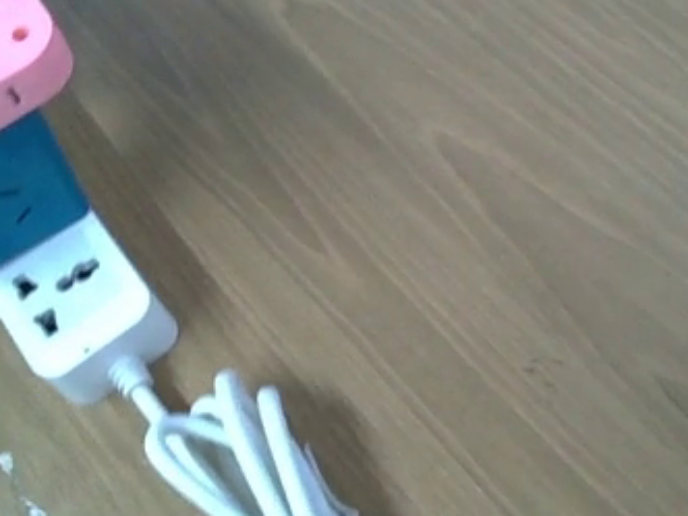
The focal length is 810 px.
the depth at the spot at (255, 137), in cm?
36 centimetres.
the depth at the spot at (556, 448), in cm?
28 centimetres.
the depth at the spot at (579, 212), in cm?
32 centimetres.
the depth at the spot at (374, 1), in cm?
39 centimetres.
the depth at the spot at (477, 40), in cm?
37 centimetres.
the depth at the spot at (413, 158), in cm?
34 centimetres.
